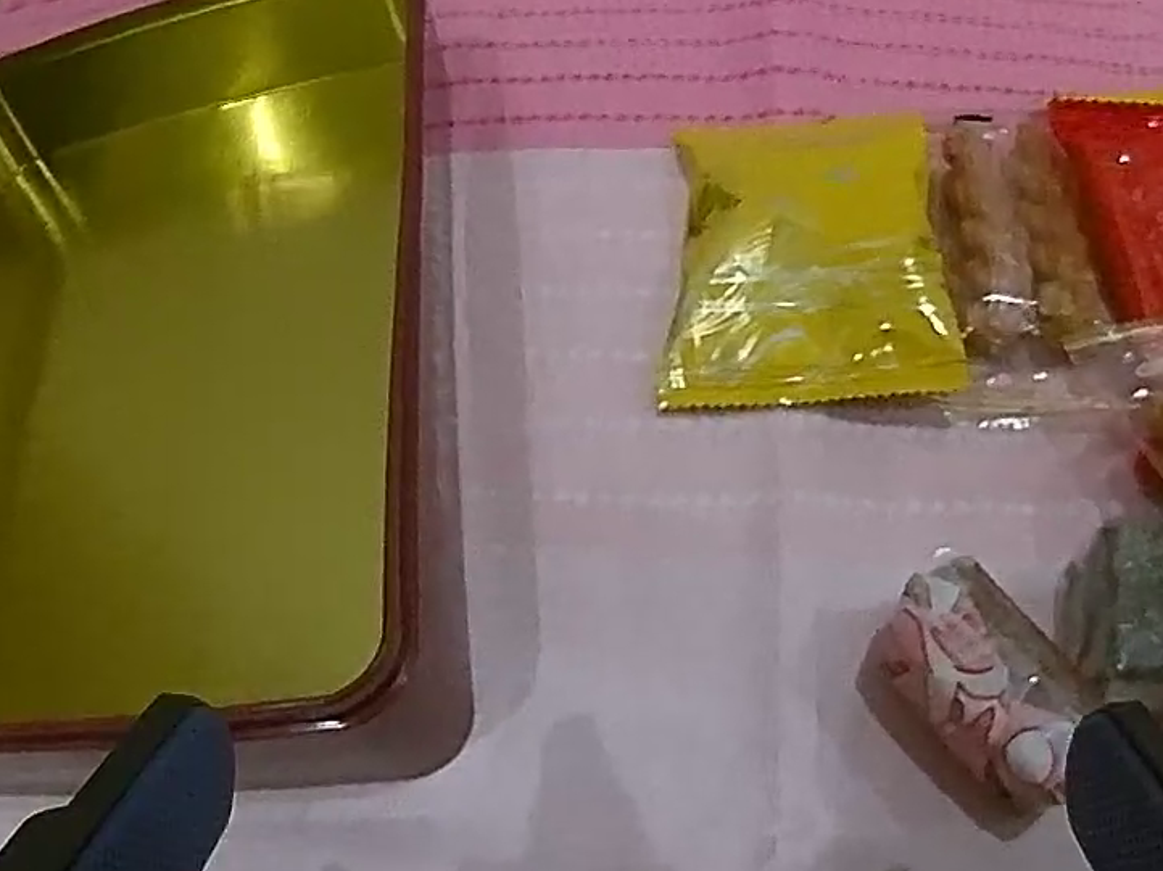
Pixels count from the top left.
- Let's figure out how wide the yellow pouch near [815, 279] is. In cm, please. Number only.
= 6.4
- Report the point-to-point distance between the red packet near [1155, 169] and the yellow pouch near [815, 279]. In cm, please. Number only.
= 10.1
